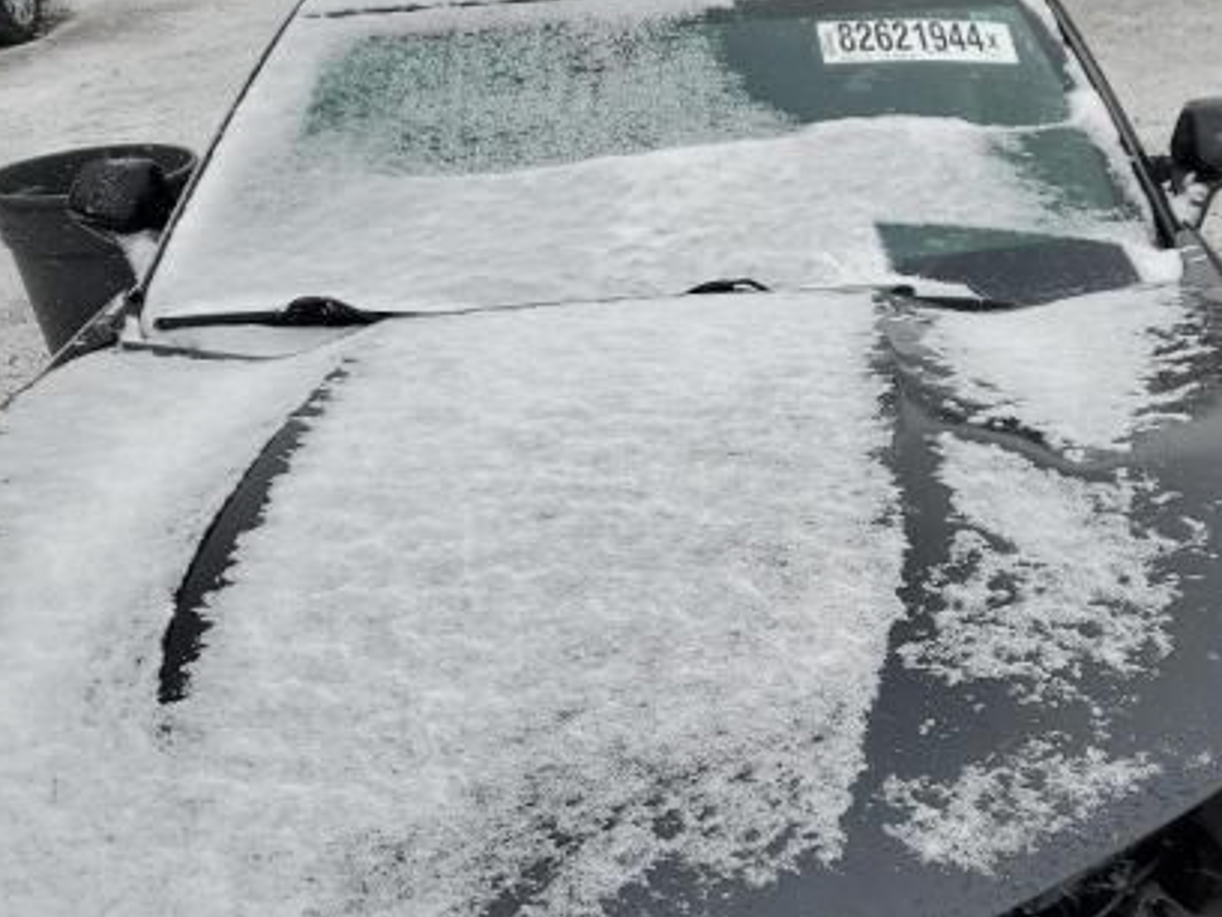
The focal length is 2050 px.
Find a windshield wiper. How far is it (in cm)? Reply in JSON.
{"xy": [286, 316], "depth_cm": 276.7}
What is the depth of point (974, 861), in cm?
180.6
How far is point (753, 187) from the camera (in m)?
2.879
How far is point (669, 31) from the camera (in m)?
3.127
